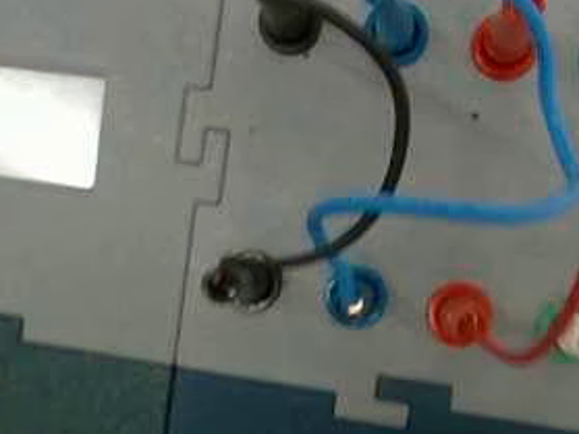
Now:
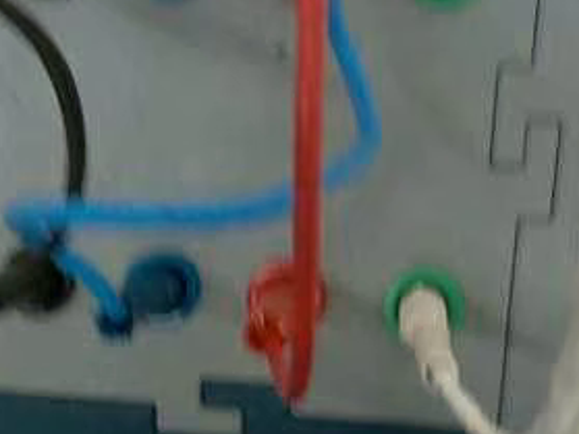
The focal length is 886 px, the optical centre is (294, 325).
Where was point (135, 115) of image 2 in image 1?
[349, 155]
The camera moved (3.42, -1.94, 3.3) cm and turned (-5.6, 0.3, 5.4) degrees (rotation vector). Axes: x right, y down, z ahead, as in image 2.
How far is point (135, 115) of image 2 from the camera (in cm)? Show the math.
In image 1: (349, 155)
Lens distortion: small
With the camera's turn undone = (349, 155) rotated by (5.6, -0.3, -5.4) degrees = (325, 59)
Parallax in x = 325 - 135 = 190 px
Pixels from centre = 325 - 294 = 31 px
Depth = (focal length × move right - pixels from centre × move ahead) / parallax = (886 × 3.42 - 31 × 3.3) / 190 = (3030.12 - 102.3) / 190 = 2927.82 / 190 = 15.4 cm
